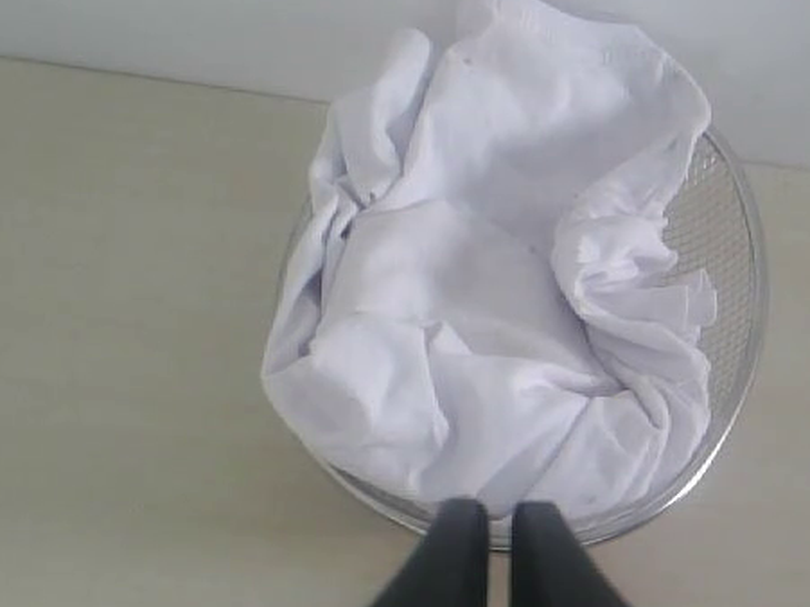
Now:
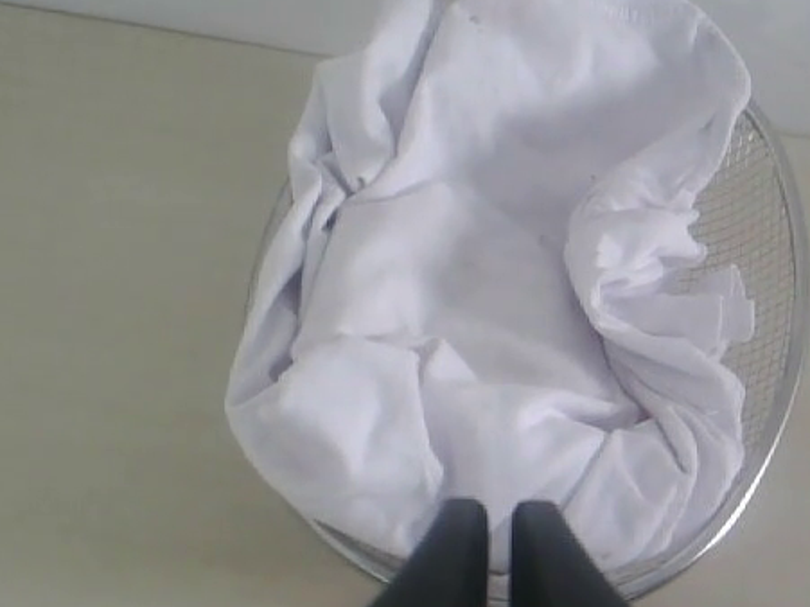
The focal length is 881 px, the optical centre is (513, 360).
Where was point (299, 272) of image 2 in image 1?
[320, 271]
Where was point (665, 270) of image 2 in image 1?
[639, 271]
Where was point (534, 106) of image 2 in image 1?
[521, 135]
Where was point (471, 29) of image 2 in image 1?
[464, 70]
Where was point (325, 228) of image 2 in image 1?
[342, 236]
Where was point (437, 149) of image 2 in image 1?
[437, 171]
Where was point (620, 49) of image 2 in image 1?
[595, 86]
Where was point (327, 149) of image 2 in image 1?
[342, 172]
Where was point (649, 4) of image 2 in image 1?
[620, 48]
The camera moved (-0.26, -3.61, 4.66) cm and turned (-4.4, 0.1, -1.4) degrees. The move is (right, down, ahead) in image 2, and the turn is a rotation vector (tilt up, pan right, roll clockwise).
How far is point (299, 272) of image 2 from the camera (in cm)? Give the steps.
In image 1: (320, 271)
Lens distortion: small
Corrected for the turn = (320, 271) rotated by (4.4, -0.1, 1.4) degrees = (319, 197)
Shift in y = 197 - 272 = -75 px
Pixels from centre = 197 - 360 = -163 px
Depth = (focal length * move down - pixels from centre * move ahead) / shift = (881 * (-3.61) - (-163) * 4.66) / (-75) = (-3180.41 - (-759.58)) / (-75) = -2420.83 / (-75) = 32.3 cm
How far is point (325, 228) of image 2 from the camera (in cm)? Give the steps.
In image 1: (342, 236)
Lens distortion: small
Corrected for the turn = (342, 236) rotated by (4.4, -0.1, 1.4) degrees = (342, 162)
Shift in y = 162 - 228 = -66 px
Pixels from centre = 162 - 360 = -198 px
Depth = (focal length * move down - pixels from centre * move ahead) / shift = (881 * (-3.61) - (-198) * 4.66) / (-66) = (-3180.41 - (-922.68)) / (-66) = -2257.73 / (-66) = 34.2 cm
